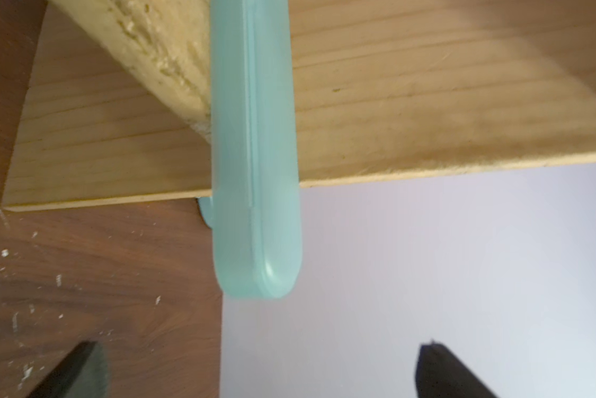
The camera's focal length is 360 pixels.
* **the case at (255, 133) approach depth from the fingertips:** 2 in.
